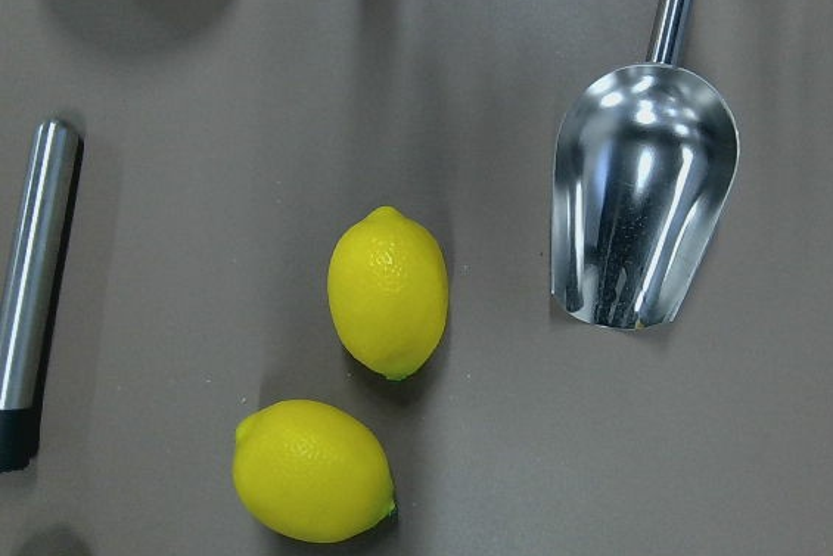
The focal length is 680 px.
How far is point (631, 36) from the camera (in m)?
0.414
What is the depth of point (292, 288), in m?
0.410
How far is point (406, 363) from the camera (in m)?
0.354
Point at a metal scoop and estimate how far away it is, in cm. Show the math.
Pixel: (646, 140)
Endpoints: (590, 86), (737, 143)
Size in pixels = √((737 - 590)² + (143 - 86)²) = 158 px
True size ≈ 8.4 cm
Depth = focal length · true size / size in pixels = 680 · 8.4 / 158 = 36.2 cm
